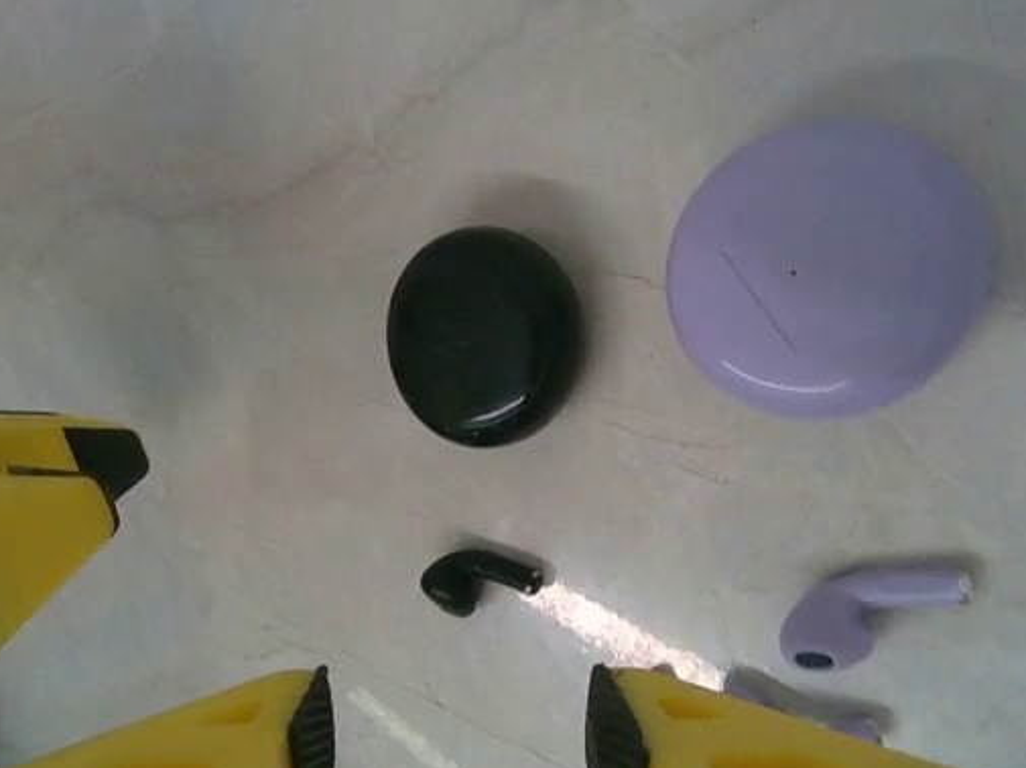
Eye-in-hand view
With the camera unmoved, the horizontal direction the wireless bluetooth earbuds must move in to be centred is left.
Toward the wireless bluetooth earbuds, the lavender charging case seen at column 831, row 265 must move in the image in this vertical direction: down.
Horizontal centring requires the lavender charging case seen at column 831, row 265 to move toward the left.
